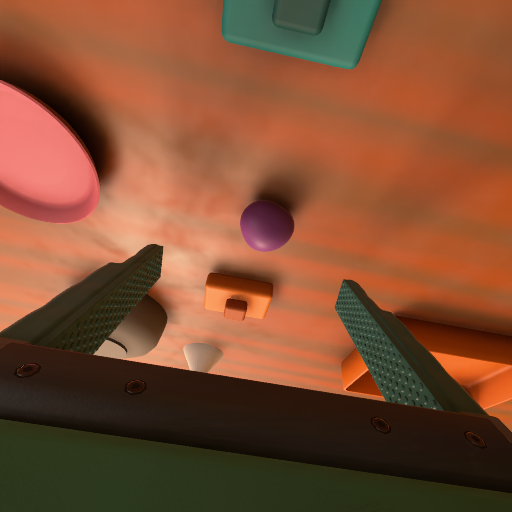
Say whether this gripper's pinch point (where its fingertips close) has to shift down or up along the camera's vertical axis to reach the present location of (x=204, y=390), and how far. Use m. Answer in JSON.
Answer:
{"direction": "down", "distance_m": 0.016}

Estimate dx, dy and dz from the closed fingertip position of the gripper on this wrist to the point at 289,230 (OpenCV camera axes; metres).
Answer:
(0.025, -0.033, -0.017)

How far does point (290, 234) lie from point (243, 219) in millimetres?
33

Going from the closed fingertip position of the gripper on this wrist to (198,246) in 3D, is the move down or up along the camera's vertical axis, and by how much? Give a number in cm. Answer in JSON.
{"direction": "up", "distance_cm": 2.4}

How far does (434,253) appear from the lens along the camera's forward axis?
22.6cm

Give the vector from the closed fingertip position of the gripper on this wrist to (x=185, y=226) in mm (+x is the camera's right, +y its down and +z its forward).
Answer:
(-53, -39, 22)

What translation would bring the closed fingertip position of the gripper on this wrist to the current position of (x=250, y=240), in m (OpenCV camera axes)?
(-0.001, -0.026, -0.016)

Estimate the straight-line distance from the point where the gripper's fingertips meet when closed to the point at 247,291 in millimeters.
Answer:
54

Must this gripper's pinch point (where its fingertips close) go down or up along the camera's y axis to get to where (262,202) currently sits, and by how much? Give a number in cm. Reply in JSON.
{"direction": "up", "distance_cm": 5.1}

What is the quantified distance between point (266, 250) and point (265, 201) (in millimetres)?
33

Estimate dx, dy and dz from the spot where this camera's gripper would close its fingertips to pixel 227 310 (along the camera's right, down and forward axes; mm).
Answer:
(-23, 33, 51)

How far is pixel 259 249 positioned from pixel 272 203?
0.032 m

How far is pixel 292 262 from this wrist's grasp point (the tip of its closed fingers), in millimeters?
55

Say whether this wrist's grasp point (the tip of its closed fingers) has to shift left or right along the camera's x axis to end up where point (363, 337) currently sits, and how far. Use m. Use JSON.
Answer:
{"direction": "right", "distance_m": 0.062}

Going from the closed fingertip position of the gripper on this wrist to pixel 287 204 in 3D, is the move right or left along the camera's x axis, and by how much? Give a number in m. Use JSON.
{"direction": "right", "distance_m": 0.025}

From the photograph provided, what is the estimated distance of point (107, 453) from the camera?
50mm

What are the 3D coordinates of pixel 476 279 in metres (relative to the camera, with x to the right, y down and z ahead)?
(0.185, 0.020, 0.242)

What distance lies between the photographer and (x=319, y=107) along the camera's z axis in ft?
0.514

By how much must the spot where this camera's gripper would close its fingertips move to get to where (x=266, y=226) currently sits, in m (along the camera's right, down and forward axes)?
(0.010, -0.035, -0.023)

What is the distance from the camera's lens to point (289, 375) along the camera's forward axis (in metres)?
0.429
